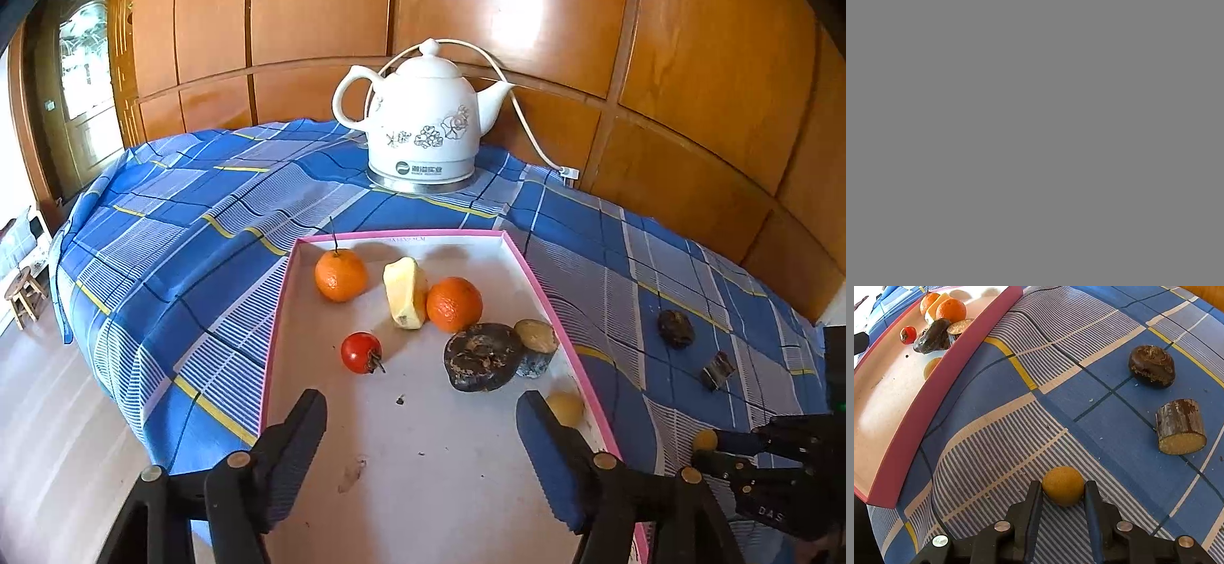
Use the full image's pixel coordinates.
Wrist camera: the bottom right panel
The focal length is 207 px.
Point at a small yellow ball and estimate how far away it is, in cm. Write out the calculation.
Pixel: (1063, 485)
Edge pixels: (1050, 469), (1079, 501)
Apparent size = sqrt((1079 - 1050)^2 + (501 - 469)^2) = 43 px
Real size ≈ 2.5 cm
Distance from the camera = focal length * real size / apparent size = 207 * 2.5 / 43 = 12.0 cm
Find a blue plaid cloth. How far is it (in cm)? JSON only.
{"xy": [1100, 337], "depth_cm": 19.4}
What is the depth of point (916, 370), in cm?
18.0
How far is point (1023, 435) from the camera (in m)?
0.14
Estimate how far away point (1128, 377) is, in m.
0.17
